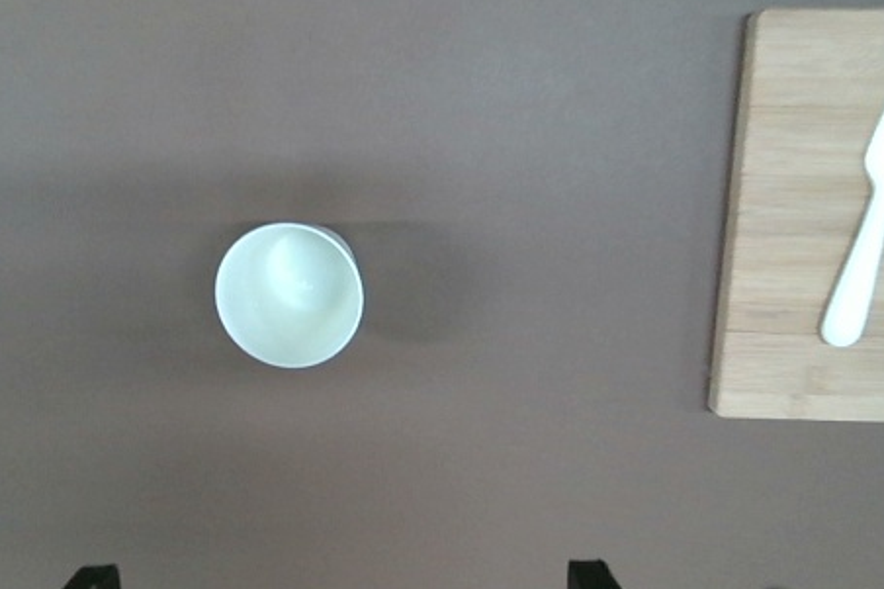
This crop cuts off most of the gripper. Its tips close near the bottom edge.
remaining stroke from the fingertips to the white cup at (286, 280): 31 centimetres
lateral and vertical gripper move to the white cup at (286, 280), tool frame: 5 centimetres to the left / 4 centimetres up
